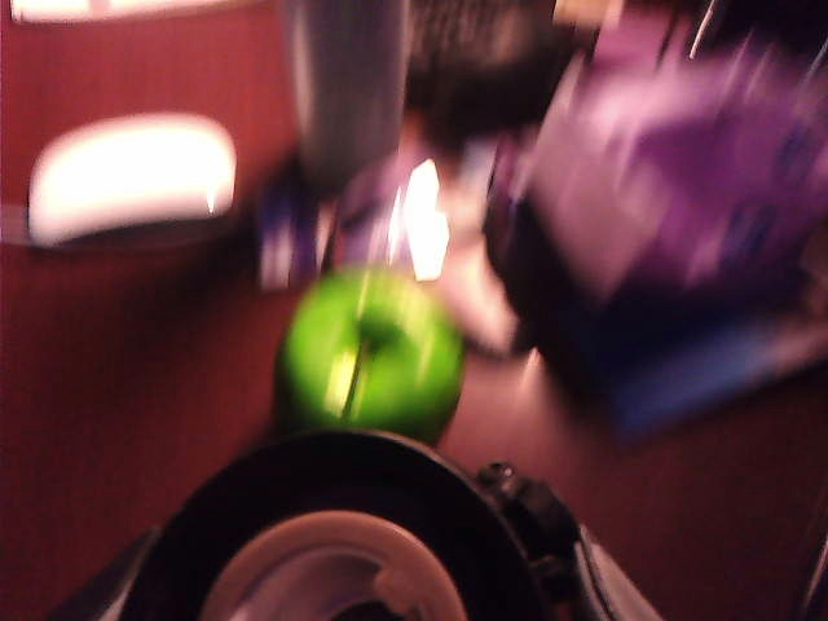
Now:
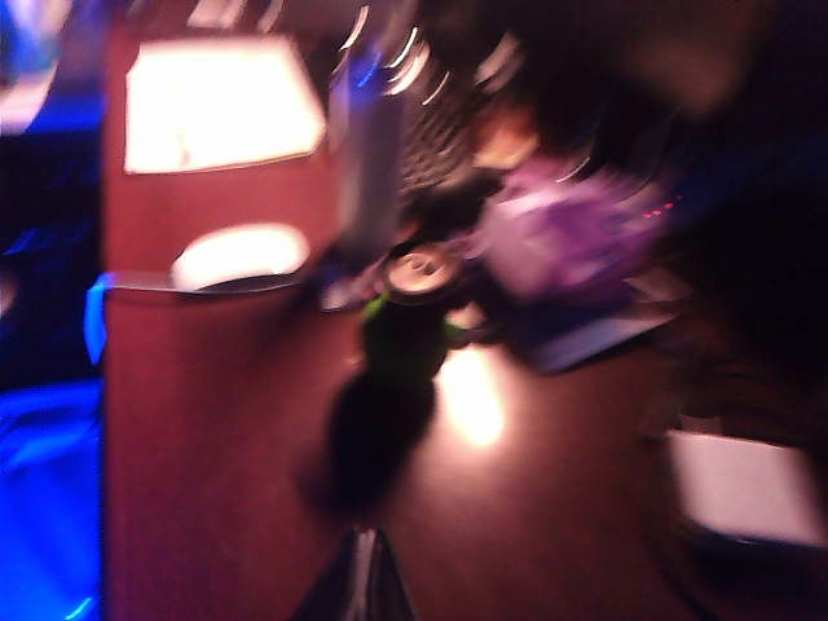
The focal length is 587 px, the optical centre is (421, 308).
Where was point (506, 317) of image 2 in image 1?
[560, 320]
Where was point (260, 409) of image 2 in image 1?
[116, 477]
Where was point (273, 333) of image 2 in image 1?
[170, 322]
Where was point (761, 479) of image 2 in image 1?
out of view
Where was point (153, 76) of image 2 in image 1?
out of view
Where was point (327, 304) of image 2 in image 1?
[269, 272]
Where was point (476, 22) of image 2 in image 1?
out of view
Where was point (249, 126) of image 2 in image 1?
out of view
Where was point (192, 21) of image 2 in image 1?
out of view
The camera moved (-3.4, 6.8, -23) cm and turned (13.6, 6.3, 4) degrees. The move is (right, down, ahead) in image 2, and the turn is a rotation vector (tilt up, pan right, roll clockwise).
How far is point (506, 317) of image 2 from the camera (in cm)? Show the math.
Same point in image 1: (560, 320)
Lens distortion: small
With the camera's turn undone = (560, 320) rotated by (-13.6, -6.3, -4) degrees = (502, 453)
Disparity in y = 453 − 317 = 136 px
Pixels from centre = 453 − 308 = 145 px
Depth = (focal length × move down − pixels from centre × move ahead) ÷ disparity = (587 × 6.8 − 145 × (-23)) ÷ 136 = (3991.6 − (-3335)) ÷ 136 = 7326.6 ÷ 136 = 53.9 cm
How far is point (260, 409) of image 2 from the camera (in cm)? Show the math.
Same point in image 1: (116, 477)
Lens distortion: small
With the camera's turn undone = (116, 477) rotated by (-13.6, -6.3, -4) degrees = (7, 690)
Disparity in y = 690 − 409 = 281 px
Pixels from centre = 690 − 308 = 382 px
Depth = (focal length × move down − pixels from centre × move ahead) ÷ disparity = (587 × 6.8 − 382 × (-23)) ÷ 281 = (3991.6 − (-8786)) ÷ 281 = 12777.6 ÷ 281 = 45.5 cm
